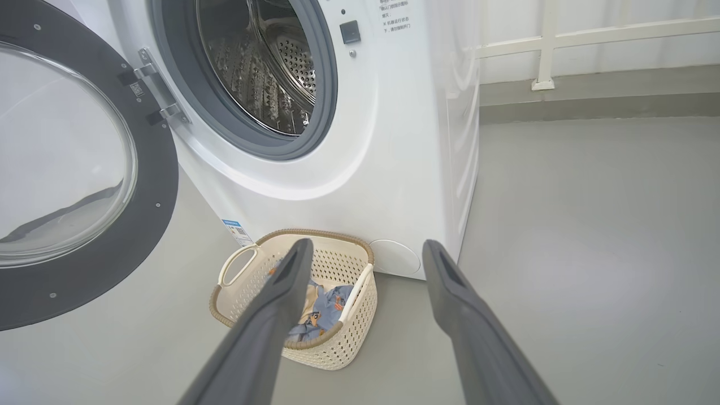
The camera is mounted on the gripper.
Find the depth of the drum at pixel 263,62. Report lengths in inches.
28.6
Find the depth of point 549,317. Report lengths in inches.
18.3
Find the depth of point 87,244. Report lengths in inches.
17.4
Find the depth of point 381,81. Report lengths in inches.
13.7
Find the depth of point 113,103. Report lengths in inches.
18.2
